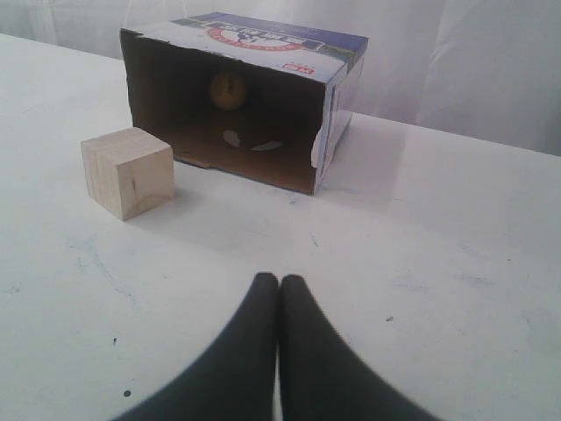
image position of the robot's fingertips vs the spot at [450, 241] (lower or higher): lower
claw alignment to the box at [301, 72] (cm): 3 to the right, 3 up
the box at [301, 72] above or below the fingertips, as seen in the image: above
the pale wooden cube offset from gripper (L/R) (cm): 13 to the left
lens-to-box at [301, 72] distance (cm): 44
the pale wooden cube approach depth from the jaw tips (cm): 28
